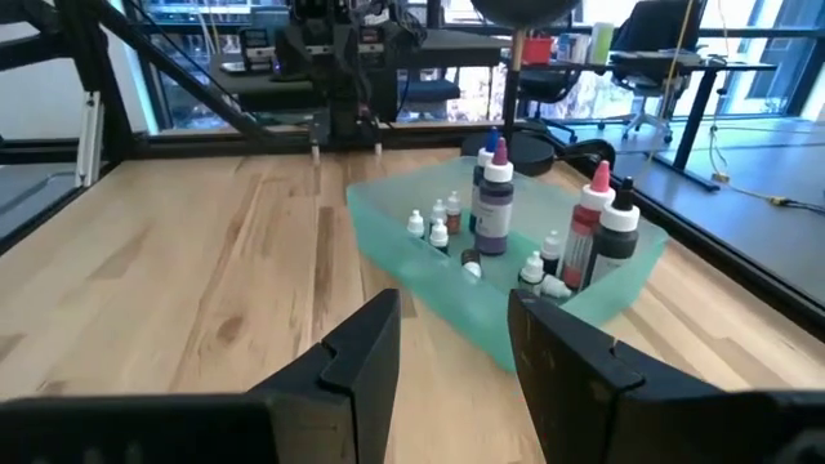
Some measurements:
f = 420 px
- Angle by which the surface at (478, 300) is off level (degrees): 84
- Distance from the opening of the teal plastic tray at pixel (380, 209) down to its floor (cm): 6.4
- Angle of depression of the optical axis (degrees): 30
